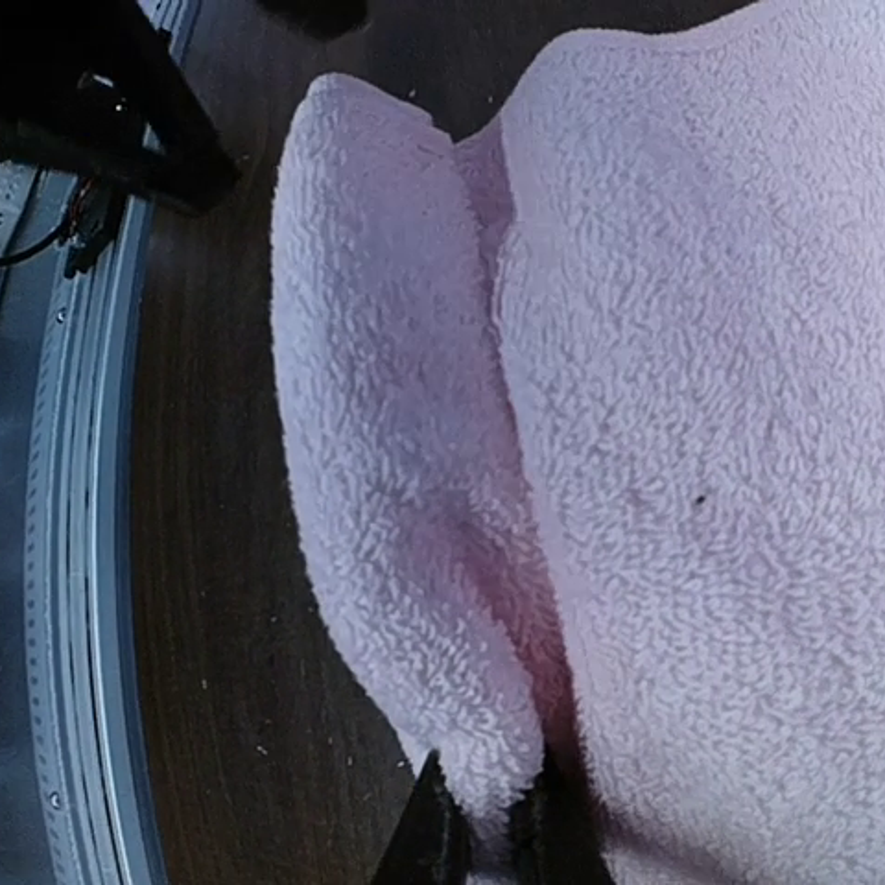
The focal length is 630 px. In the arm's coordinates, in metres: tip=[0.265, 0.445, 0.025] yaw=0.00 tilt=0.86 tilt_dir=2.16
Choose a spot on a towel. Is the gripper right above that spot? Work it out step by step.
Towel: pixel (672, 369)
Spot straight below the gripper: (541, 753)
Offset right in the picture ≈ 0.034 m
Offset up in the picture ≈ 0.060 m
Picture right, in the arm's axes = (cos(yaw), sin(yaw)) = (cos(0.00), sin(0.00)) = (1.000, 0.000)
Picture up, in the arm's axes = (-sin(yaw), cos(yaw)) = (0.000, 1.000)
Move = offset right × picture right + offset up × picture up = 0.034 × (1.000, 0.000) + 0.060 × (0.000, 1.000) = (0.034, 0.060) m
Goal = tip + move = (0.265, 0.445) + (0.034, 0.060) = (0.299, 0.505) m
Distance to move = √(0.034² + 0.060²) = 0.069 m
Lined up (within 0.02 m)? 0.069 ≥ 0.02, so no
